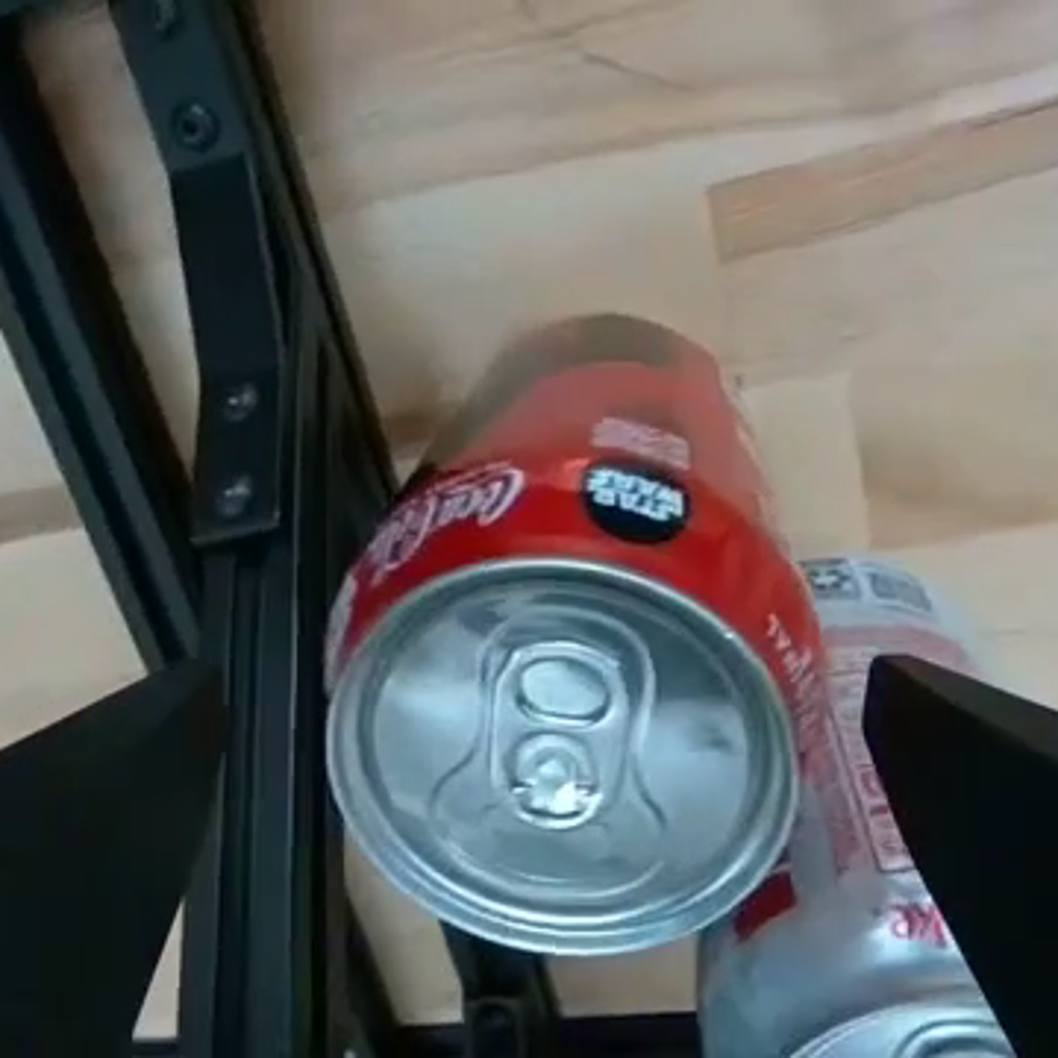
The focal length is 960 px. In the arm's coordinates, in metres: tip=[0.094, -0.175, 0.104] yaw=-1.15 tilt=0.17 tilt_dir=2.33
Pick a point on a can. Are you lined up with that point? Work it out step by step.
Can: pixel (574, 636)
Spot straight below the gripper: (555, 701)
Error right in the picture ≈ 0.002 m
Error up in the picture ≈ 0.009 m
Picture right, in the arm's axes = (cos(yaw), sin(yaw)) = (cos(-1.15), sin(-1.15)) = (0.408, -0.913)
Picture up, in the arm's axes = (-sin(yaw), cos(yaw)) = (0.913, 0.408)
Move = error right * picture right + error up * picture up = 0.002 * (0.408, -0.913) + 0.009 * (0.913, 0.408) = (0.009, 0.002) m
New position = tip + move = (0.094, -0.175) + (0.009, 0.002) = (0.103, -0.173) m
Distance to move = sqrt(0.009^2 + 0.002^2) = 0.009 m
Lined up (within 0.02 m)? 0.009 < 0.02, so yes
